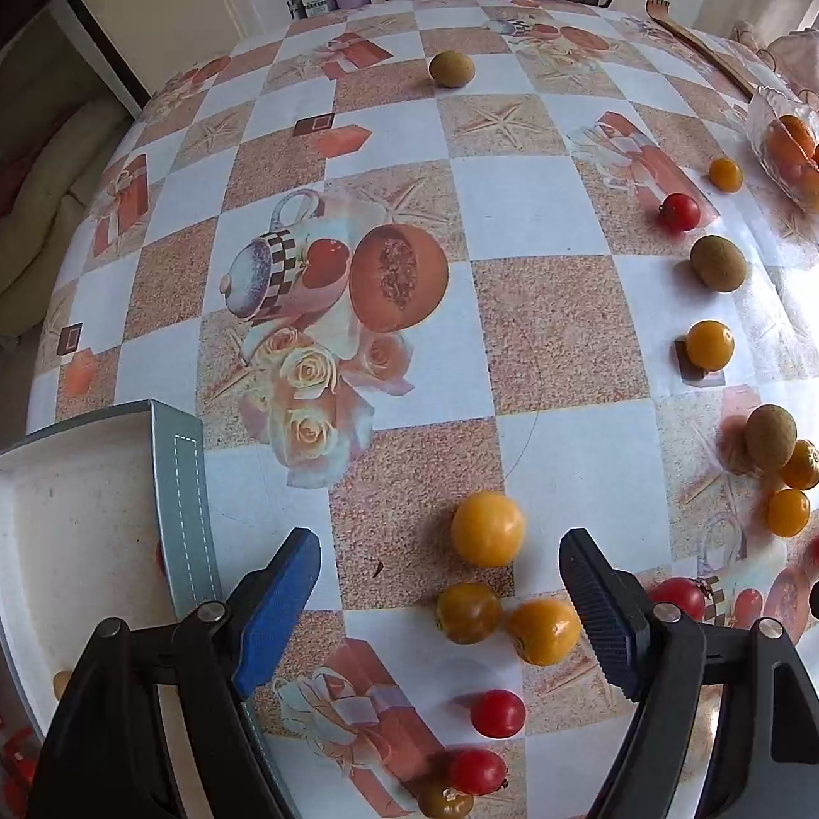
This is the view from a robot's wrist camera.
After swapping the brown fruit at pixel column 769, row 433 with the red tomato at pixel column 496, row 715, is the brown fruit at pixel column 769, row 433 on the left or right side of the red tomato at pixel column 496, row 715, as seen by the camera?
left
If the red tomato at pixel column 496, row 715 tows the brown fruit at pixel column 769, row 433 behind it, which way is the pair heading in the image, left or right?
left
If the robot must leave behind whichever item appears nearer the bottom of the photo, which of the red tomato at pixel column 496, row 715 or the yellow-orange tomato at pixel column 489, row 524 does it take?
the yellow-orange tomato
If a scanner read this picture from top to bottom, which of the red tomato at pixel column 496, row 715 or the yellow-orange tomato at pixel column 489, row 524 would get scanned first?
the yellow-orange tomato
